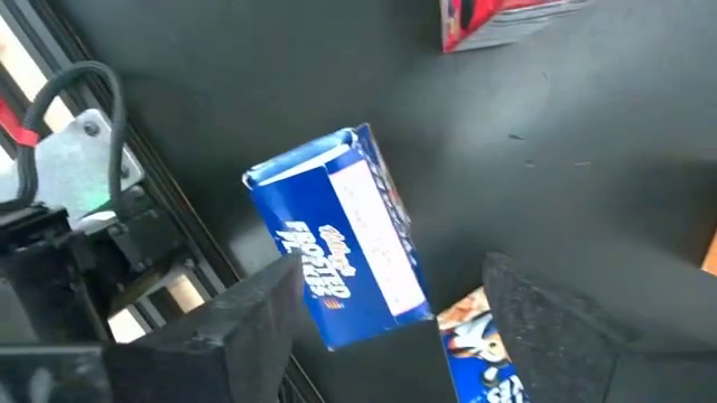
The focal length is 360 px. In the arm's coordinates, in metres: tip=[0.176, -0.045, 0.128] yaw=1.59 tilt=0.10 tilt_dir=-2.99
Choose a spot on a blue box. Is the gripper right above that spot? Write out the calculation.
Blue box: at (335, 252)
Going straight down, the gripper lands at: (392, 249)
Gap right in the image ≈ -0.020 m
Gap up in the image ≈ -0.001 m
Image right, in the arm's axes = (cos(yaw), sin(yaw)) = (cos(1.59), sin(1.59)) = (-0.019, 1.000)
Image up, in the arm's axes = (-sin(yaw), cos(yaw)) = (-1.000, -0.019)
Move = gap right · image right + gap up · image up = -0.020 · (-0.019, 1.000) + (-0.001) · (-1.000, -0.019) = (0.001, -0.020) m
New position = tip + move = (0.176, -0.045) + (0.001, -0.020) = (0.177, -0.065) m
Length of the move = √(0.001² + (-0.020)²) = 0.02002 m
Lined up (within 0.02 m)? 0.02002 ≥ 0.02, so no
